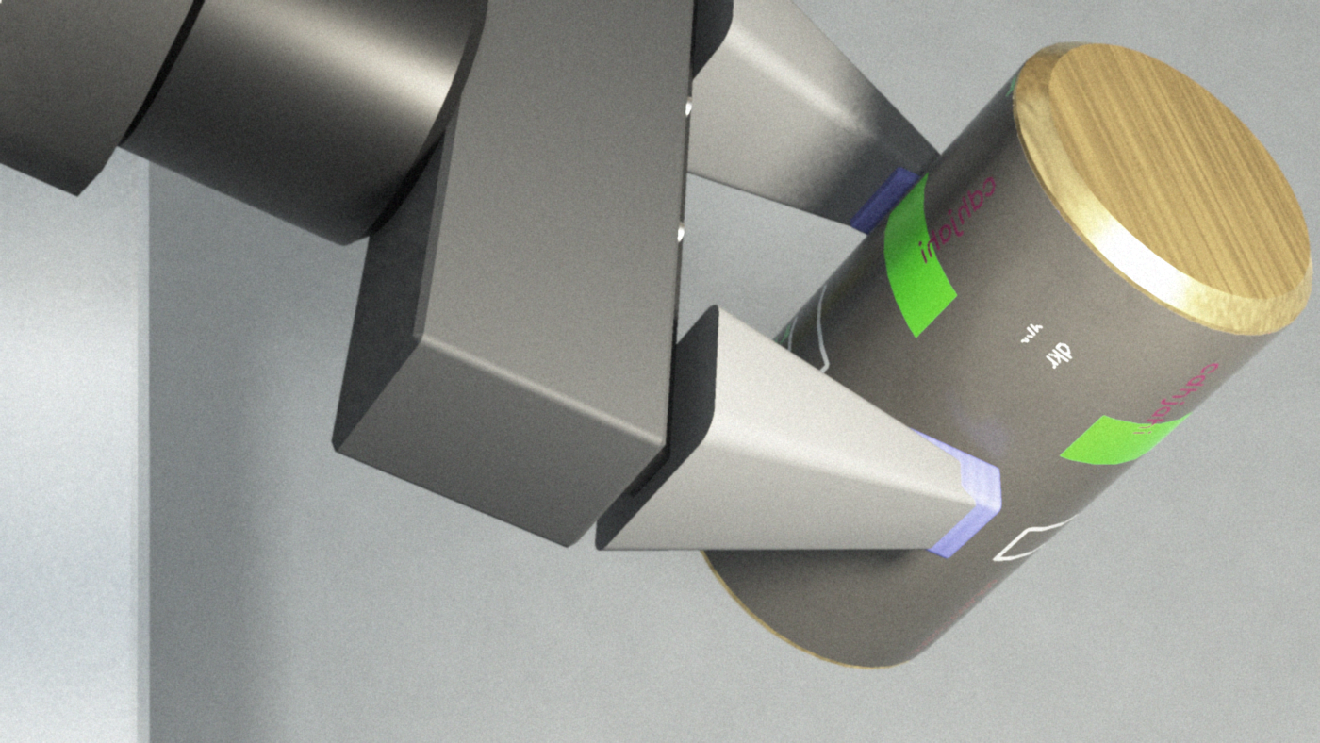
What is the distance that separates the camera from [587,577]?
60.94 inches

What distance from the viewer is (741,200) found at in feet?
5.532

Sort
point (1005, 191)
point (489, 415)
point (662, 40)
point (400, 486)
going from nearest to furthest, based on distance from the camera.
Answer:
point (489, 415)
point (1005, 191)
point (662, 40)
point (400, 486)

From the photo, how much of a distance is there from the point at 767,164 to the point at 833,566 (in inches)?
3.16

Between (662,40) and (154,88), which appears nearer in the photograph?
(154,88)

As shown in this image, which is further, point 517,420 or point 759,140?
point 759,140

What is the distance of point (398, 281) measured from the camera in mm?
421

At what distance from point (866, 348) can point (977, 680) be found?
3.519 feet

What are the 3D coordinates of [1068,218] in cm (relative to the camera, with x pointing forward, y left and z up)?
(43.8, -6.9, 2.6)

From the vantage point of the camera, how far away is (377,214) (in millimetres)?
438

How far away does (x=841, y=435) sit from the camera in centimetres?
44.0

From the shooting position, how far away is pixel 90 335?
0.865 meters

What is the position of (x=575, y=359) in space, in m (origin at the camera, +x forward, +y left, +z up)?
(0.414, 0.013, 0.002)

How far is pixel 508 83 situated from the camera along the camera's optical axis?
0.448 m

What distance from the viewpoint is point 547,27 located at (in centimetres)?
46.3

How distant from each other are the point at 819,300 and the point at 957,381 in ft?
0.141

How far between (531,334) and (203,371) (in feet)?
4.032

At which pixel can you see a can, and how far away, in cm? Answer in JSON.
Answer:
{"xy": [1037, 325], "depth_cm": 44.8}
